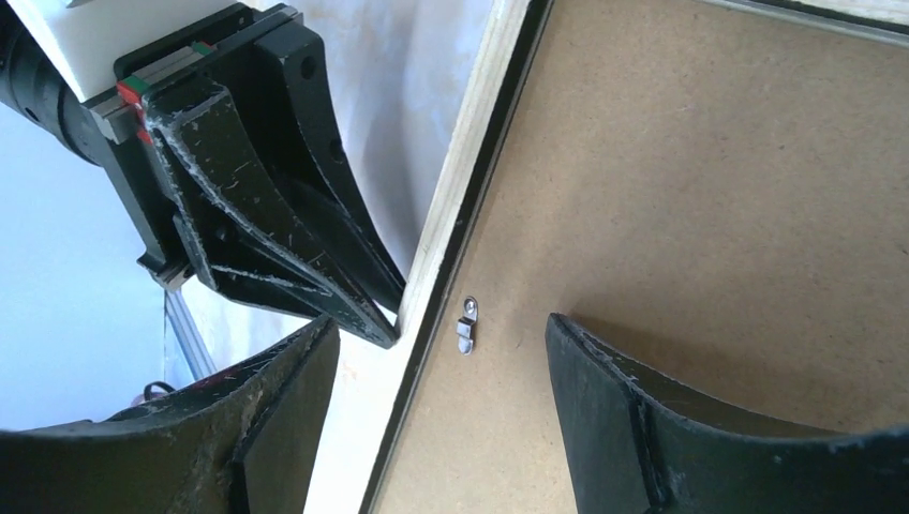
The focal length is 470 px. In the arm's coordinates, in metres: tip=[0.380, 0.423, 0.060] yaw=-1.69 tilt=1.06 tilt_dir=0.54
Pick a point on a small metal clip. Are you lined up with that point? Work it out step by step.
Small metal clip: at (472, 307)
Going straight down, the gripper lands at: (507, 310)
Offset right in the image ≈ -0.018 m
Offset up in the image ≈ -0.001 m
Image right, in the arm's axes = (cos(yaw), sin(yaw)) = (cos(-1.69), sin(-1.69)) = (-0.119, -0.993)
Image up, in the arm's axes = (-sin(yaw), cos(yaw)) = (0.993, -0.119)
Move = offset right × image right + offset up × image up = -0.018 × (-0.119, -0.993) + (-0.001) × (0.993, -0.119) = (0.001, 0.018) m
New position = tip + move = (0.380, 0.423) + (0.001, 0.018) = (0.381, 0.441) m
Distance to move = √(0.001² + 0.018²) = 0.018 m
Lined up (within 0.02 m)? 0.018 < 0.02, so yes
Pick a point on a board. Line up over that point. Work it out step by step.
Board: at (693, 218)
Going straight down, the gripper lands at: (507, 310)
Offset right in the image ≈ 0.062 m
Offset up in the image ≈ 0.035 m
Image right, in the arm's axes = (cos(yaw), sin(yaw)) = (cos(-1.69), sin(-1.69)) = (-0.119, -0.993)
Image up, in the arm's axes = (-sin(yaw), cos(yaw)) = (0.993, -0.119)
Move = offset right × image right + offset up × image up = 0.062 × (-0.119, -0.993) + 0.035 × (0.993, -0.119) = (0.027, -0.066) m
New position = tip + move = (0.380, 0.423) + (0.027, -0.066) = (0.407, 0.357) m
Distance to move = √(0.027² + (-0.066)²) = 0.071 m
Lined up already (within 0.02 m)? 0.071 ≥ 0.02, so no
